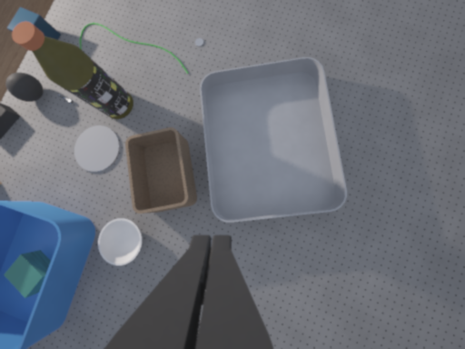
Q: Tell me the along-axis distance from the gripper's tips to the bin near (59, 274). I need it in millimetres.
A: 206 millimeters
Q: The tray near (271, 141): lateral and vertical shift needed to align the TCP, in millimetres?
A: 85 millimeters right / 18 millimeters up
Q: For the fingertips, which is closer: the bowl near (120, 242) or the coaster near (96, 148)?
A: The bowl
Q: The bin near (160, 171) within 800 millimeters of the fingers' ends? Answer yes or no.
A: Yes
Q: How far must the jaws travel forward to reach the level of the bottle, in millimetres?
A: 243 millimeters
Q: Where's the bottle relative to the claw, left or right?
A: Left
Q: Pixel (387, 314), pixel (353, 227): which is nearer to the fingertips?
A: Pixel (353, 227)
